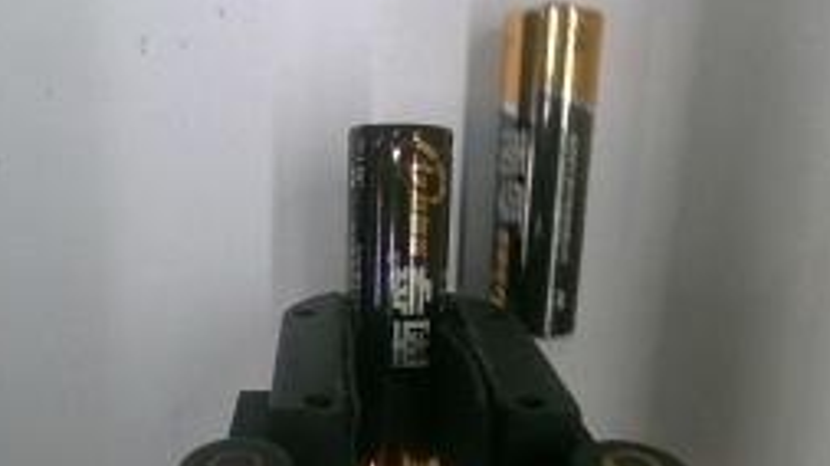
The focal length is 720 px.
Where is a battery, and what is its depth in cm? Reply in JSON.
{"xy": [398, 152], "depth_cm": 8.4}
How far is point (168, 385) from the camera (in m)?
0.125
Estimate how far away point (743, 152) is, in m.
0.120
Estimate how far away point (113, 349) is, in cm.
12.3
